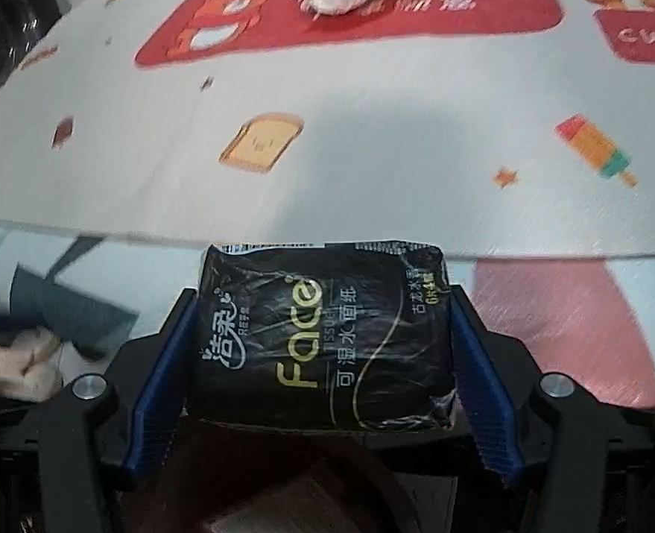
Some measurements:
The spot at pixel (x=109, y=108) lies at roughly 0.330m from the camera.
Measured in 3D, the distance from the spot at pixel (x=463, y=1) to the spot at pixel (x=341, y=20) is 0.099m.
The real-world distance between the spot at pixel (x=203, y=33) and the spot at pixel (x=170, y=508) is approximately 0.445m.
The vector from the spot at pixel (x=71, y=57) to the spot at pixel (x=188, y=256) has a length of 0.376m.
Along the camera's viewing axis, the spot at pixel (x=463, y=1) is 0.301m out.
